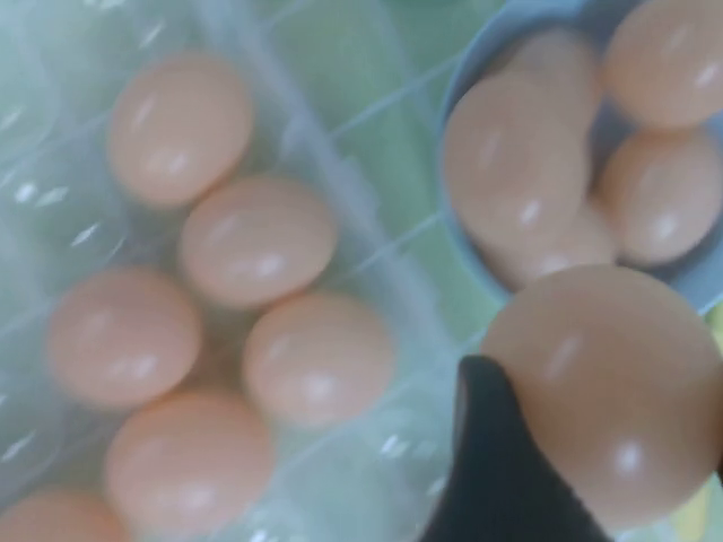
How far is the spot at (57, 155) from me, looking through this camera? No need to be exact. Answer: 26 cm
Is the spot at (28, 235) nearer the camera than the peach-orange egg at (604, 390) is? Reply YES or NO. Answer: NO
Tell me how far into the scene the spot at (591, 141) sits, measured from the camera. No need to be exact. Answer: 25 cm
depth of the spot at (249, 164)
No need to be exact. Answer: 27 cm
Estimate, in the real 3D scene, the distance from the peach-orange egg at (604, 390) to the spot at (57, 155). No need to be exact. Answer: 23 cm
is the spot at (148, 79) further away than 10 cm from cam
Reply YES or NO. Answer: YES
